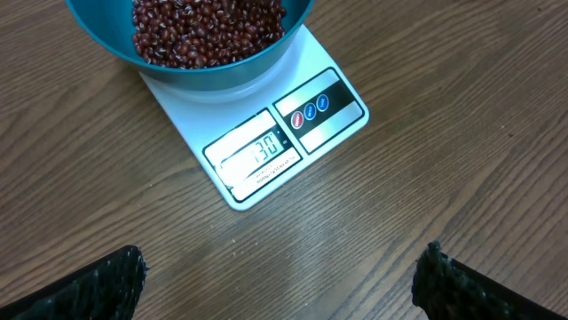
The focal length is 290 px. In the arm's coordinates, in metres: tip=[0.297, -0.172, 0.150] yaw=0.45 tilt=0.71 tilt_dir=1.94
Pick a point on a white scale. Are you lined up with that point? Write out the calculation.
White scale: at (261, 127)
Spot straight below the gripper: (272, 246)
Offset right in the image ≈ -0.012 m
Offset up in the image ≈ 0.099 m
Image right, in the arm's axes = (cos(yaw), sin(yaw)) = (cos(0.45), sin(0.45)) = (0.900, 0.435)
Image up, in the arm's axes = (-sin(yaw), cos(yaw)) = (-0.435, 0.900)
Move = offset right · image right + offset up · image up = -0.012 · (0.900, 0.435) + 0.099 · (-0.435, 0.900) = (-0.054, 0.084) m
Goal = tip + move = (0.297, -0.172) + (-0.054, 0.084) = (0.243, -0.088) m
Length of the move = √((-0.054)² + 0.084²) = 0.100 m
Lined up (within 0.02 m)? 0.100 ≥ 0.02, so no
